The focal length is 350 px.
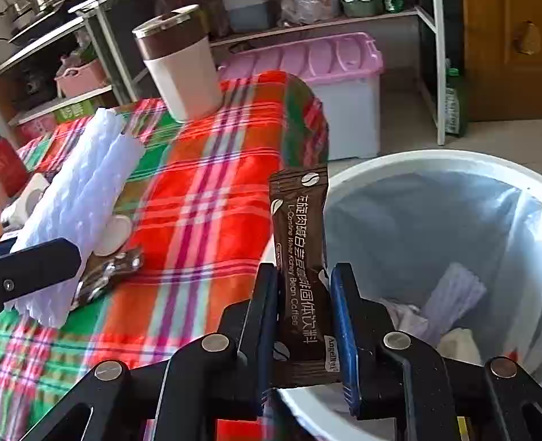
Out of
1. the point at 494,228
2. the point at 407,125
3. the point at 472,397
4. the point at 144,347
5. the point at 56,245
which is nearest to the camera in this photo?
the point at 472,397

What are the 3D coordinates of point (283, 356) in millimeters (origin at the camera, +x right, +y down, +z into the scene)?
(3, 43, 104)

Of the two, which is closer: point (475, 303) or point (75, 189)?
point (75, 189)

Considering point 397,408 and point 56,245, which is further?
point 56,245

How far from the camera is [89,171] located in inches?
5.71

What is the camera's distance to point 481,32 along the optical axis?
0.839 m

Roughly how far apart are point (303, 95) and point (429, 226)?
29.6 centimetres

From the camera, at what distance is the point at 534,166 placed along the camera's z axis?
0.857 m

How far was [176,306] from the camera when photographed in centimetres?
23.2

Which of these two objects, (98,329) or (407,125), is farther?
(407,125)

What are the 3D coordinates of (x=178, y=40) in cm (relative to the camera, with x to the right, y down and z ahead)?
(-10.8, -19.9, 35.1)

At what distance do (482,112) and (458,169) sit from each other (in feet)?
3.334

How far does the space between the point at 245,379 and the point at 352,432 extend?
100 mm

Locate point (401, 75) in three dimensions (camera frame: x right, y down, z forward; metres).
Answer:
(0.524, -0.582, 1.261)

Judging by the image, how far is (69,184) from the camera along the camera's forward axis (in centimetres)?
13.9

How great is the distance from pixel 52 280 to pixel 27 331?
180 mm

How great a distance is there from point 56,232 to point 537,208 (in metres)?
0.311

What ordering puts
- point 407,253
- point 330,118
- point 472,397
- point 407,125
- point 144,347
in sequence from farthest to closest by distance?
point 407,125 > point 330,118 > point 407,253 > point 144,347 > point 472,397

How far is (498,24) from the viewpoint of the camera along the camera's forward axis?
0.800 metres

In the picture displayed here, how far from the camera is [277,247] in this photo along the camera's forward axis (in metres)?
0.129

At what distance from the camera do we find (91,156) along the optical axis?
0.145 m

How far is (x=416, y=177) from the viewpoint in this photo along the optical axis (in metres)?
0.273

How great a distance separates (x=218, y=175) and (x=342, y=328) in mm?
256
